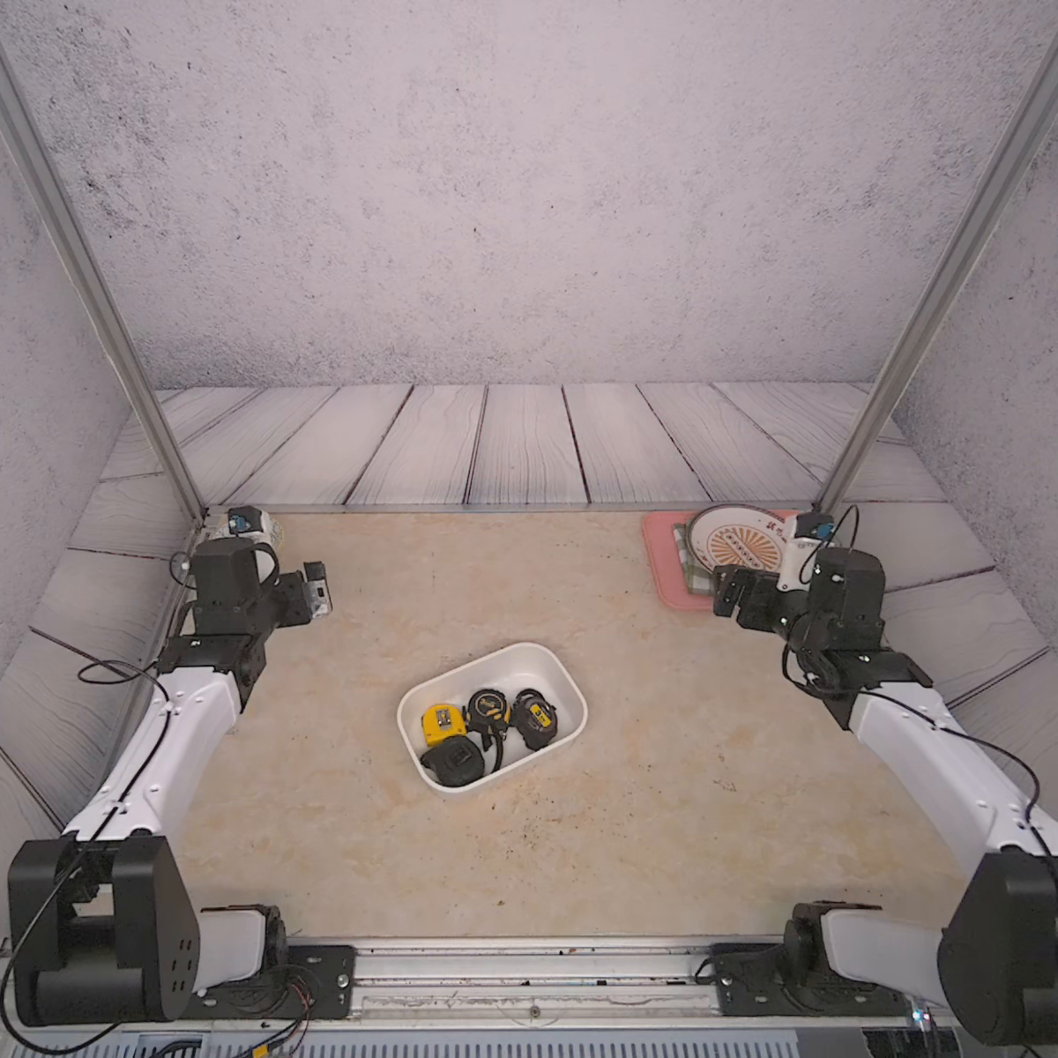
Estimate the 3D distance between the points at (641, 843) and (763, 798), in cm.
18.2
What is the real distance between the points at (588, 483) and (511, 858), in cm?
67.2
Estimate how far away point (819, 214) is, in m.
0.890
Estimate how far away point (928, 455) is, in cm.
100.0
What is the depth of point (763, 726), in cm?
95.2
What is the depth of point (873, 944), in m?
0.574
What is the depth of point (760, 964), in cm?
75.3
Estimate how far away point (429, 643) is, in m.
1.057
